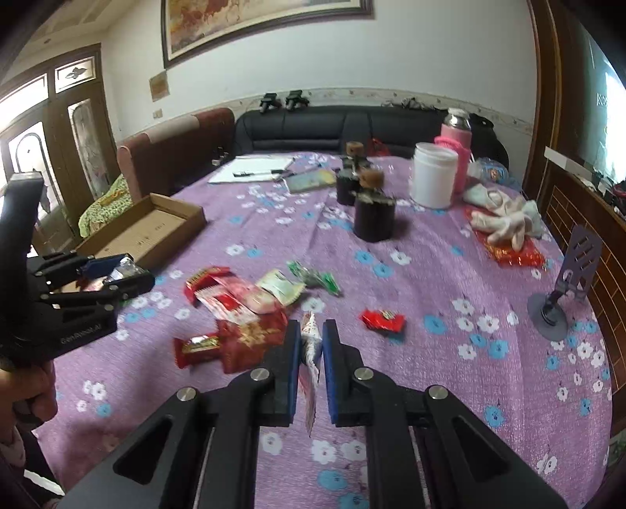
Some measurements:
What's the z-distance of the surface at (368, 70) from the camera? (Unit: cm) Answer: 117.6 centimetres.
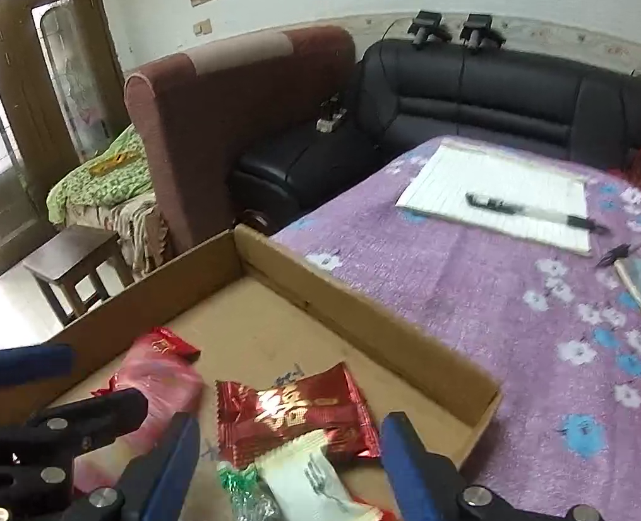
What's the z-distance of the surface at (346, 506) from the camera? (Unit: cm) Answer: 12.3 centimetres.
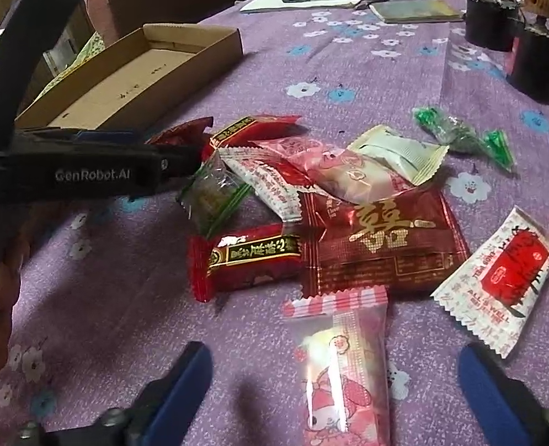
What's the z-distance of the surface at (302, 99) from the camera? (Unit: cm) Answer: 24.8 centimetres.
